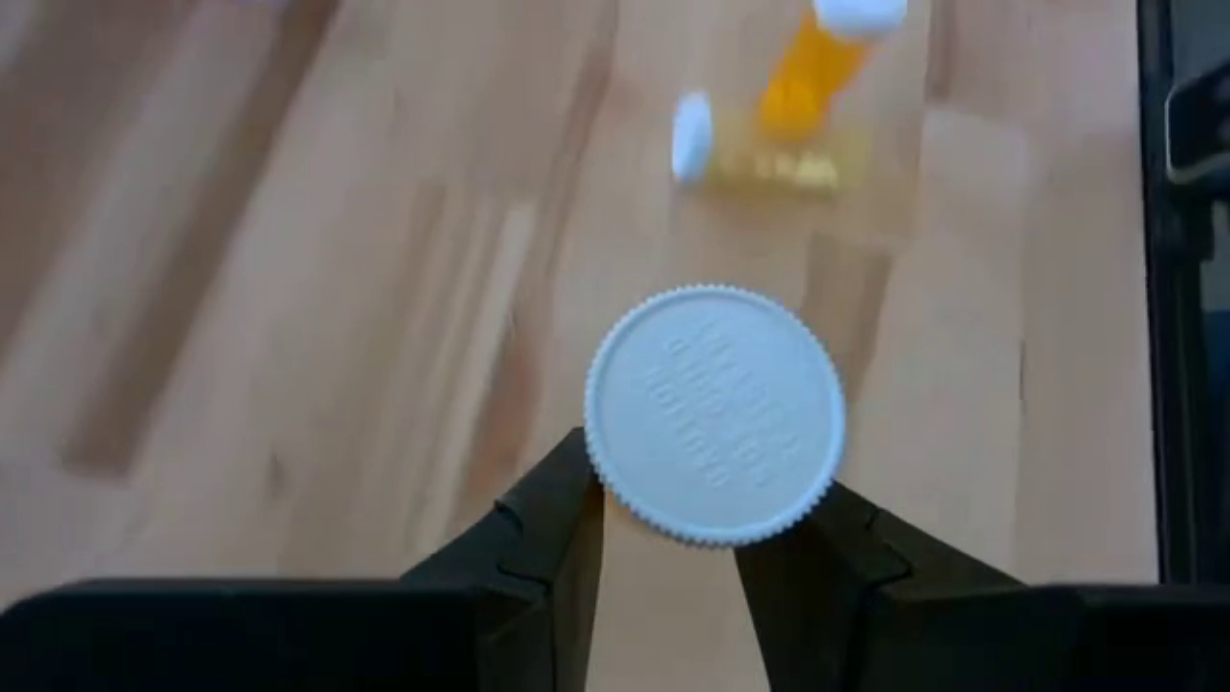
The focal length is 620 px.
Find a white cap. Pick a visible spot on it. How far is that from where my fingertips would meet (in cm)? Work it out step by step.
Where the fingertips would meet: at (677, 460), depth ~ 11.0 cm
White cap: at (715, 404), depth ~ 6.7 cm
Ahead = object depth - fingertip depth = 6.7 - 11.0 = -4.3 cm
Right of the fingertips ~ 0.0 cm
Down from the fingertips ~ -1.3 cm
Total distance = sqrt(ahead**2 + right**2 + down**2) = sqrt((-4.3)**2 + 0.0**2 + (-1.3)**2) = 4.5 cm
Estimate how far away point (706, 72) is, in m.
0.23
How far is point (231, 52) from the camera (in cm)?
21.2
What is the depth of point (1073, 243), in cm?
23.7
